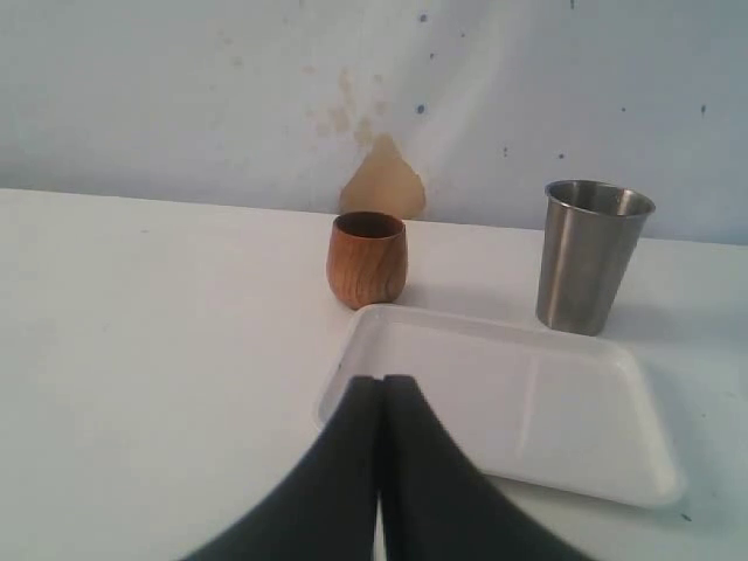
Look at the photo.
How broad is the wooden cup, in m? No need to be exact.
0.07

